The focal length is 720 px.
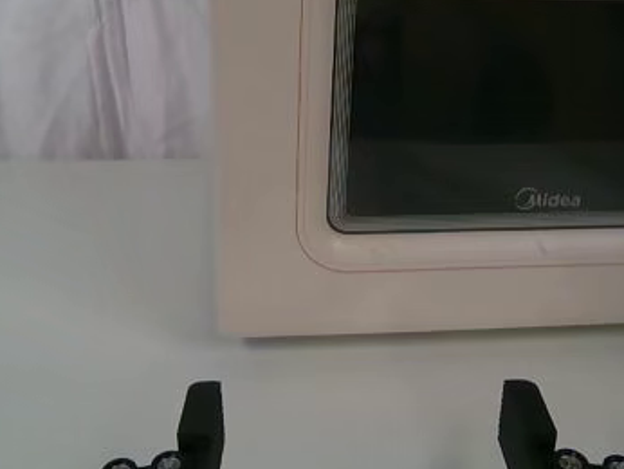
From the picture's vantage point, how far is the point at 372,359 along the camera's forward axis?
1.306ft

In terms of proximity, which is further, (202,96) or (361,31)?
(202,96)

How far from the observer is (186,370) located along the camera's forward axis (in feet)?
1.28

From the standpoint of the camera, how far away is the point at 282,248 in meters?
0.36

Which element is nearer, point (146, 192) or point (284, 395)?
point (284, 395)

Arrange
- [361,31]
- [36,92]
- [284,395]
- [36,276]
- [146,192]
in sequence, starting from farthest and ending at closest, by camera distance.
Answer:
[36,92], [146,192], [36,276], [284,395], [361,31]

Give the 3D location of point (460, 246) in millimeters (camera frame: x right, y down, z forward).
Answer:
(78, 6, 376)

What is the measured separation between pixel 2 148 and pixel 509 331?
512mm

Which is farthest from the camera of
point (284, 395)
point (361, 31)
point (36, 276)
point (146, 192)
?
point (146, 192)

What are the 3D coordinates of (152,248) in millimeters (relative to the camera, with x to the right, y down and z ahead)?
(-111, 9, 501)

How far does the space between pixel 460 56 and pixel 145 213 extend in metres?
0.30

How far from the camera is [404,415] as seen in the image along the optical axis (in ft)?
1.19

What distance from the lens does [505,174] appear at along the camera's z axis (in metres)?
0.36

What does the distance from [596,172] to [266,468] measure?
218 mm

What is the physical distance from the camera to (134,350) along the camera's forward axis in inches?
15.88

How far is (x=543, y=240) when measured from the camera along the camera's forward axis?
0.38 meters

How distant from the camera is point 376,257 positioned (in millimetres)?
373

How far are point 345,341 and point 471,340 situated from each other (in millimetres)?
72

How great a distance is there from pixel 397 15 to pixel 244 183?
10.6cm

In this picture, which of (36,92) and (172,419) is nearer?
(172,419)

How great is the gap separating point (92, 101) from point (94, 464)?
1.395 ft

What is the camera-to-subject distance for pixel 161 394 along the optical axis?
1.231 feet

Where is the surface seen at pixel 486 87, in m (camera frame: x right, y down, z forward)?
(0.083, -0.070, 0.336)
